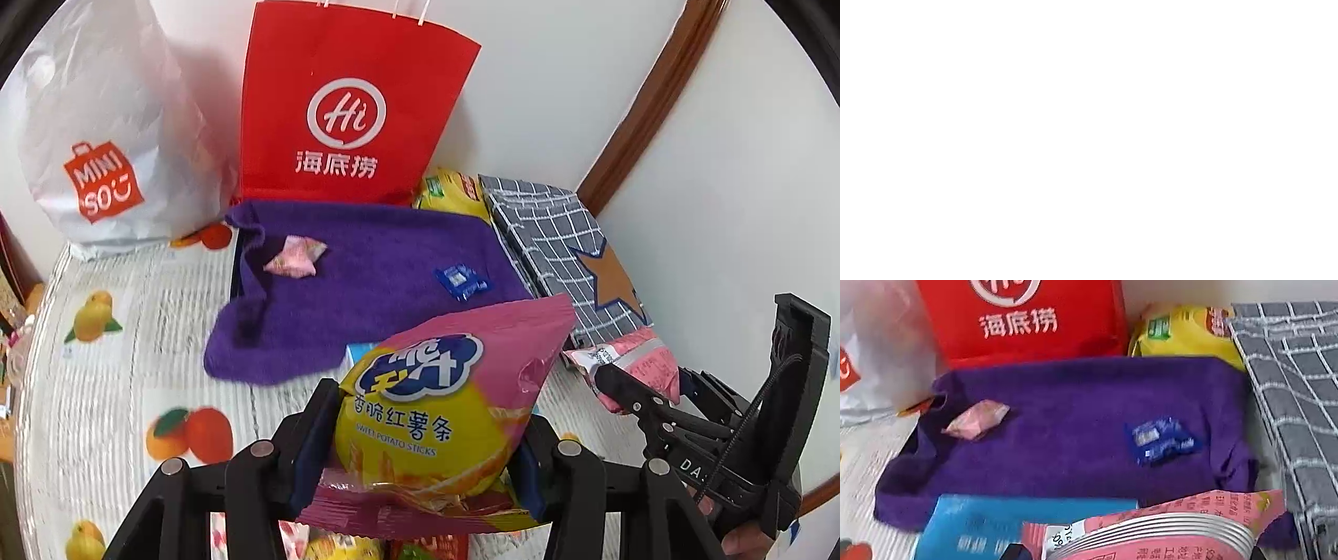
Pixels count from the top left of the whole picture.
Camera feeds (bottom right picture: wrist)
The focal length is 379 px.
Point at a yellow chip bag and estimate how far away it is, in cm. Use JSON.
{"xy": [1181, 332], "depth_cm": 42.4}
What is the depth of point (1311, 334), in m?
0.393
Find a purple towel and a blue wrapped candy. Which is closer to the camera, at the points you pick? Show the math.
Purple towel: pixel (1077, 431), depth ≈ 38.0 cm
Blue wrapped candy: pixel (1157, 440), depth ≈ 33.6 cm
Comparison: 33.6 < 38.0
Closer: blue wrapped candy
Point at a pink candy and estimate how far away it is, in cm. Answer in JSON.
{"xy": [976, 420], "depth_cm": 36.7}
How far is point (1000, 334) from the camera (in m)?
0.403
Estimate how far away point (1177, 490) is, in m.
0.311
